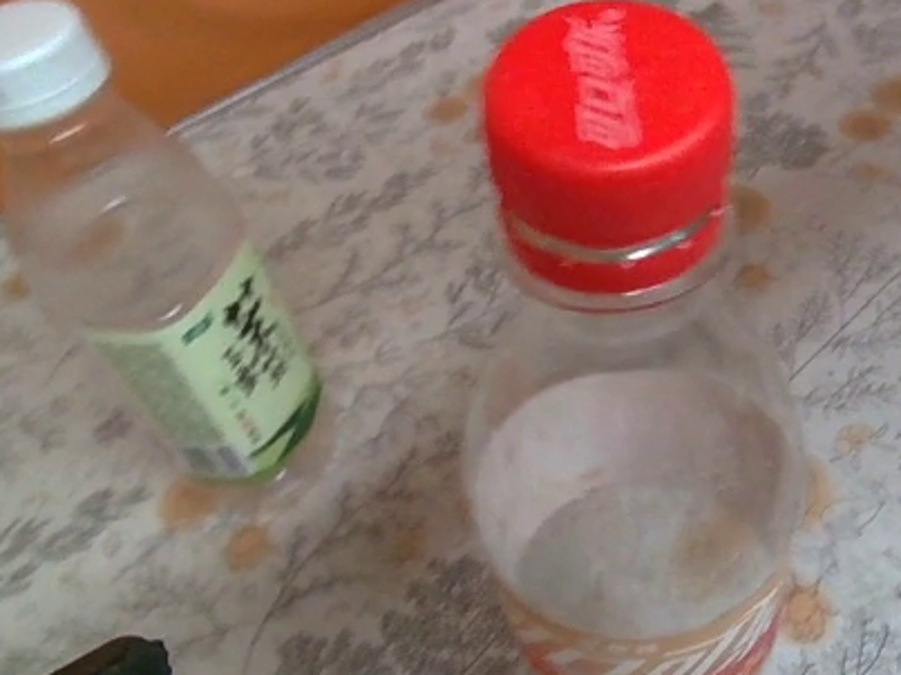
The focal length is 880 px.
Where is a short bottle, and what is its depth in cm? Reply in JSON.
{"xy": [633, 461], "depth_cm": 12.9}
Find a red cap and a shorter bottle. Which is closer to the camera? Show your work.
Red cap: pixel (609, 90), depth ~ 9.5 cm
Shorter bottle: pixel (133, 253), depth ~ 26.1 cm
Compare the depths: 9.5 < 26.1
Closer to the camera: red cap
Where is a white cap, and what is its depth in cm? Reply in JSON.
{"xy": [23, 59], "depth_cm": 22.1}
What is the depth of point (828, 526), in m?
0.336
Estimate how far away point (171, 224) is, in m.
0.269
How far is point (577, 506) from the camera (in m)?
0.136
